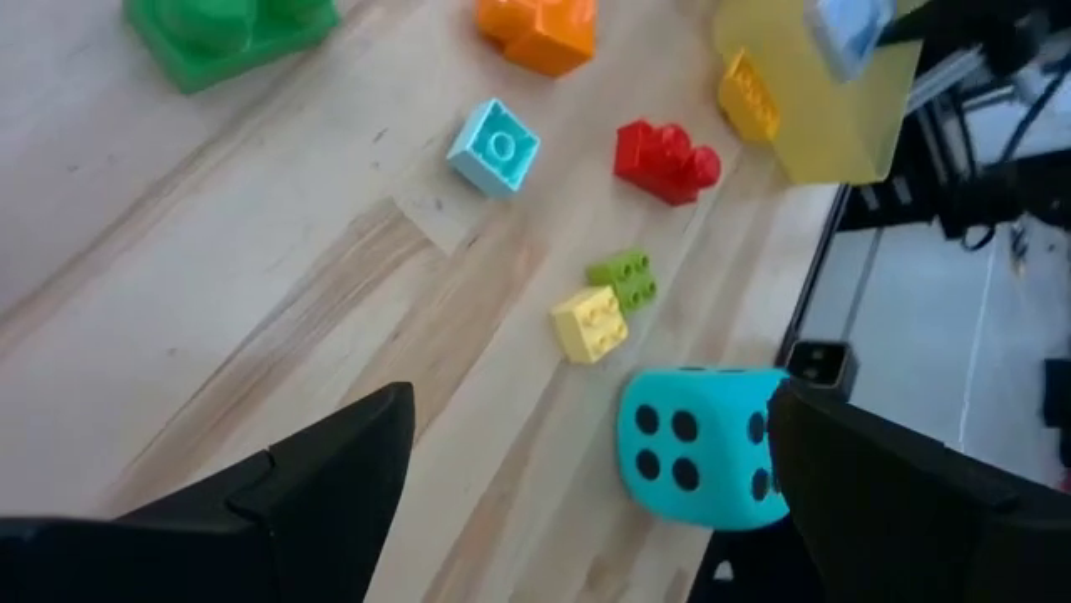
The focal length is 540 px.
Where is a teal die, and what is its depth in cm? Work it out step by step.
Pixel: (693, 446)
Endpoints: (702, 369), (702, 525)
Size in pixels = 525 − 369 = 156 px
Actual size ≈ 8.0 cm
Depth = focal length × actual size / size in pixels = 540 × 8.0 / 156 = 27.7 cm
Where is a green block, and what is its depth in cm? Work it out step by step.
Pixel: (623, 273)
Endpoints: (613, 257), (636, 309)
Size in pixels = √((636 − 613)² + (309 − 257)²) = 57 px
Actual size ≈ 3.2 cm
Depth = focal length × actual size / size in pixels = 540 × 3.2 / 57 = 30.3 cm
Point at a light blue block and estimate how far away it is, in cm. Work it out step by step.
Pixel: (496, 144)
Endpoints: (466, 125), (525, 174)
Size in pixels = √((525 − 466)² + (174 − 125)²) = 77 px
Actual size ≈ 3.6 cm
Depth = focal length × actual size / size in pixels = 540 × 3.6 / 77 = 25.2 cm
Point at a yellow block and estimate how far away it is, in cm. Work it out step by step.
Pixel: (589, 320)
Endpoints: (559, 343), (619, 308)
Size in pixels = √((619 − 559)² + (343 − 308)²) = 69 px
Actual size ≈ 3.7 cm
Depth = focal length × actual size / size in pixels = 540 × 3.7 / 69 = 29.0 cm
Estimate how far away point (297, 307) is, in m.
0.215
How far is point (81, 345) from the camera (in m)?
0.173
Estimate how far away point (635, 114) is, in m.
0.348
